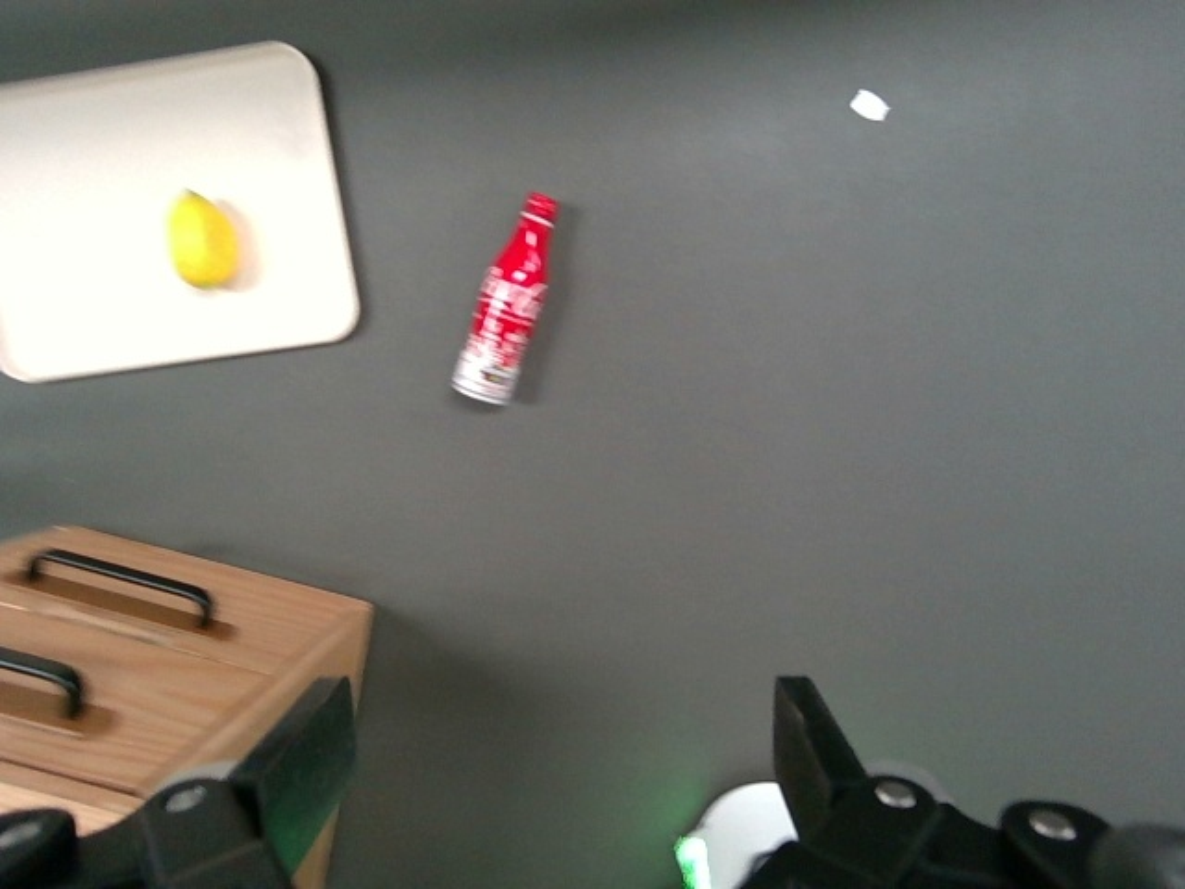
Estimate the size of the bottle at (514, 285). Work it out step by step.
True size ≈ 18.9 cm
Opposite edges: (478, 399), (544, 194)
Size in the image = √((544 - 478)² + (399 - 194)²) = 215 px
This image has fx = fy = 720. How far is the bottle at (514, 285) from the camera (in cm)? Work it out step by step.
Distance = focal length × true size / size in the image = 720 × 18.9 / 215 = 63.3 cm
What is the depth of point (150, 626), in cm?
55.2
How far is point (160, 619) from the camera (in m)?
0.566
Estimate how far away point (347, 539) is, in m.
0.709
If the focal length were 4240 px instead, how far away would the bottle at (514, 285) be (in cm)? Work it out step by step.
Distance = focal length × true size / size in the image = 4240 × 18.9 / 215 = 372.7 cm
